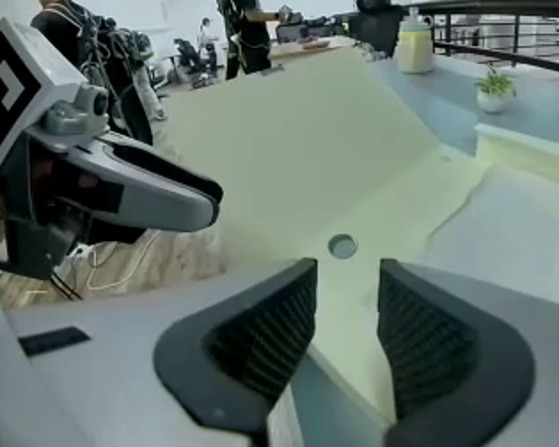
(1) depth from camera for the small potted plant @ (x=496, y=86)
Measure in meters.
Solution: It's 0.335 m away.
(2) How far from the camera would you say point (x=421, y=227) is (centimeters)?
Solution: The depth is 24.6 cm.
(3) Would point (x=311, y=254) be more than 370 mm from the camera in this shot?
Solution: No
